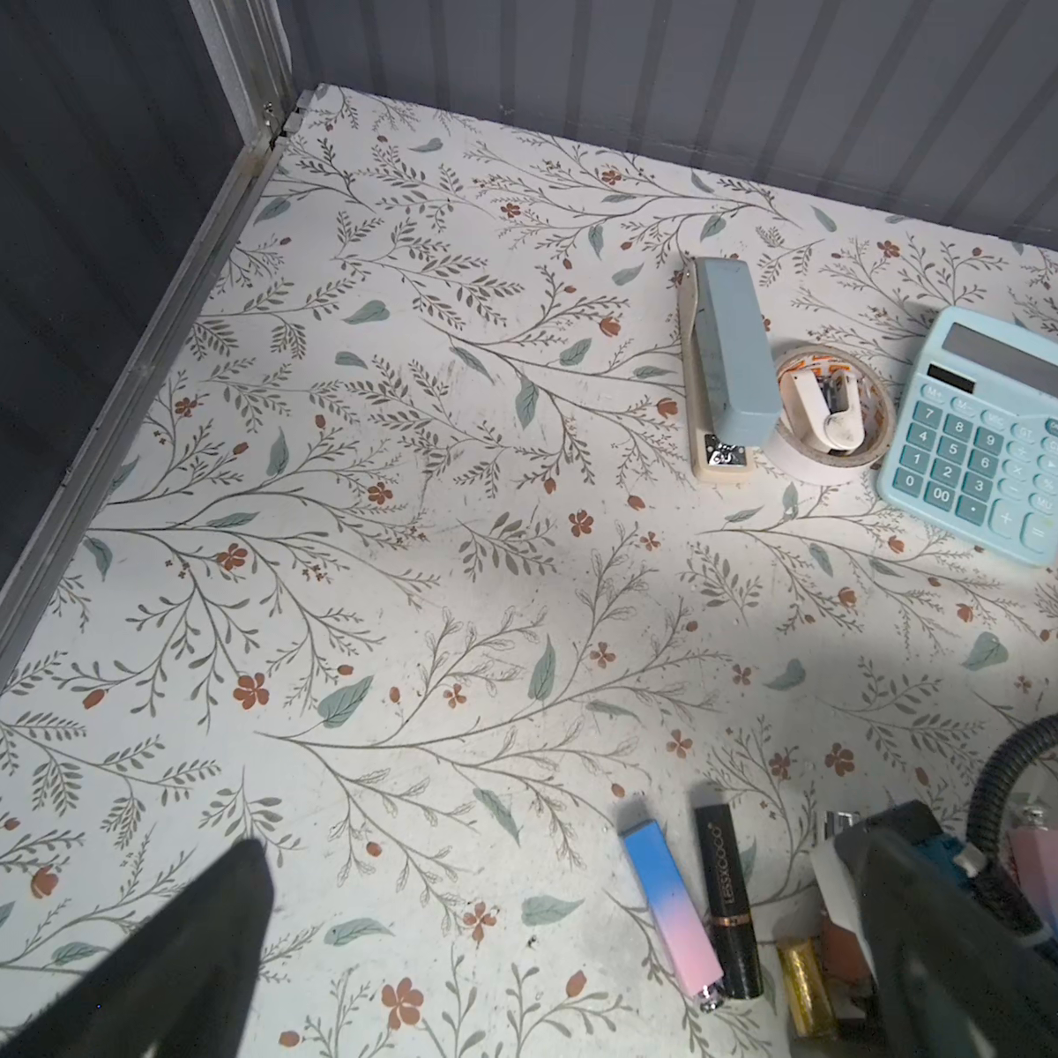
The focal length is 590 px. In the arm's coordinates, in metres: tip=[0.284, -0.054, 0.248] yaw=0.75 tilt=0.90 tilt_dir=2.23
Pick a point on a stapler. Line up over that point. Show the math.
Stapler: pixel (733, 406)
Where the gripper would land: (513, 834)
Offset right in the image: about 0.119 m
Offset up in the image: about 0.208 m
Image right, in the arm's axes = (cos(yaw), sin(yaw)) = (cos(0.75), sin(0.75)) = (0.732, 0.682)
Image up, in the arm's axes = (-sin(yaw), cos(yaw)) = (-0.682, 0.732)
Move = offset right * image right + offset up * image up = 0.119 * (0.732, 0.682) + 0.208 * (-0.682, 0.732) = (-0.055, 0.233) m
Goal = tip + move = (0.284, -0.054) + (-0.055, 0.233) = (0.229, 0.179) m
Length of the move = sqrt((-0.055)^2 + 0.233^2) = 0.239 m
Lined up to begin with (within 0.02 m)? 0.239 >= 0.02, so no
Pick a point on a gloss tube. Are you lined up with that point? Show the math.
Gloss tube: pixel (675, 916)
Where the gripper would land: (513, 834)
Offset right in the image: about 0.078 m
Offset up in the image: about -0.033 m
Image right, in the arm's axes = (cos(yaw), sin(yaw)) = (cos(0.75), sin(0.75)) = (0.732, 0.682)
Image up, in the arm's axes = (-sin(yaw), cos(yaw)) = (-0.682, 0.732)
Move = offset right * image right + offset up * image up = 0.078 * (0.732, 0.682) + (-0.033) * (-0.682, 0.732) = (0.080, 0.029) m
Goal = tip + move = (0.284, -0.054) + (0.080, 0.029) = (0.364, -0.025) m
Length of the move = sqrt(0.080^2 + 0.029^2) = 0.085 m
Lined up (within 0.02 m)? 0.085 >= 0.02, so no
